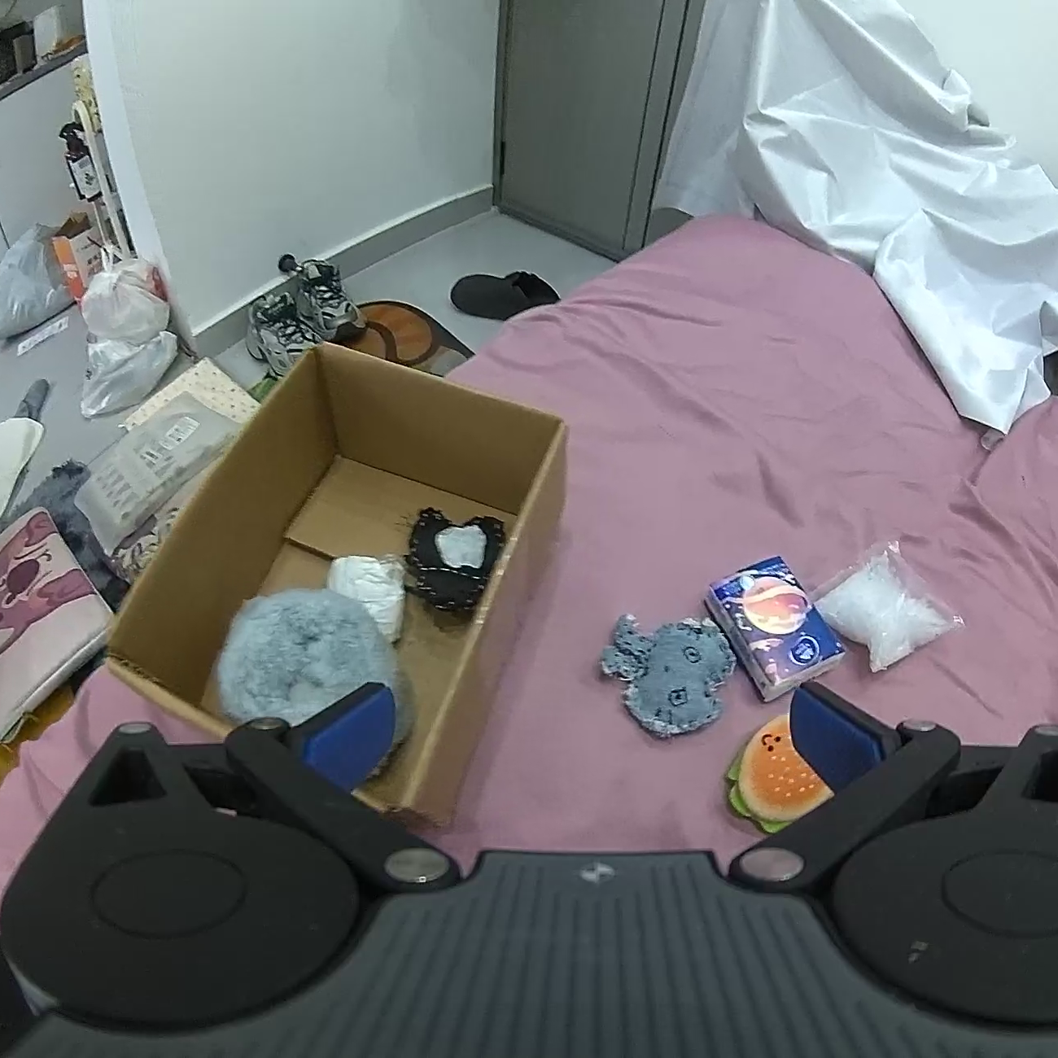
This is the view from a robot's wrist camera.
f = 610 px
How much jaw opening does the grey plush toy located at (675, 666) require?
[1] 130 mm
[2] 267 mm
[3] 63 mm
[3]
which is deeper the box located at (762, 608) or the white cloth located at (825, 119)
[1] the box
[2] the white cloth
[2]
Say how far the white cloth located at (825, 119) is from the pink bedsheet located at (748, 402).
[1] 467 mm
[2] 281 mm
[1]
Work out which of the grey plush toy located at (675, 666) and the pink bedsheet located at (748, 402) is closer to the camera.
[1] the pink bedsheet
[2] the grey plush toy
[2]
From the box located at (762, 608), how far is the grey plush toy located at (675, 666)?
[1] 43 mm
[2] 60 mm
[2]
